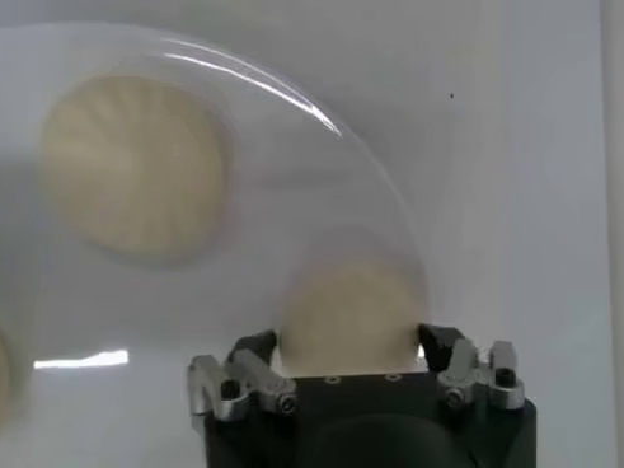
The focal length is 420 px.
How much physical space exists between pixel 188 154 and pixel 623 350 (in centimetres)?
36.2

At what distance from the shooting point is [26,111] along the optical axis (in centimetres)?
19.8

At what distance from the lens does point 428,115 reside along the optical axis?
0.281 m

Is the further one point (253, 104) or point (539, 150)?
point (539, 150)

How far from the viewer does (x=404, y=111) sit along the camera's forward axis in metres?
0.275

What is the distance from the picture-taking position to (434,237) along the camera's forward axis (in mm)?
277

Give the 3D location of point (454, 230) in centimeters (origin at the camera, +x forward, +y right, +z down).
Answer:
(28.3, 9.8, -0.2)

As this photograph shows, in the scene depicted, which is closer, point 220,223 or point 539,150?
point 220,223

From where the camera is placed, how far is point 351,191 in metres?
0.251

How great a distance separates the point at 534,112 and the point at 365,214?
0.170 meters

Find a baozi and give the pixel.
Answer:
(348, 318)

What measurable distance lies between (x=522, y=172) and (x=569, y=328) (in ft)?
0.417

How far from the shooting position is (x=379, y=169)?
10.32 inches

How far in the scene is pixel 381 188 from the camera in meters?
0.259

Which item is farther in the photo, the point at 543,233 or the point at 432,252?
the point at 543,233

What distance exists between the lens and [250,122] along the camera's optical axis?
23.3cm

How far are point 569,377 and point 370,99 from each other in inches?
10.17

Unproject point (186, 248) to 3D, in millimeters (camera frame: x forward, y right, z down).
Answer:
(245, -73, 8)
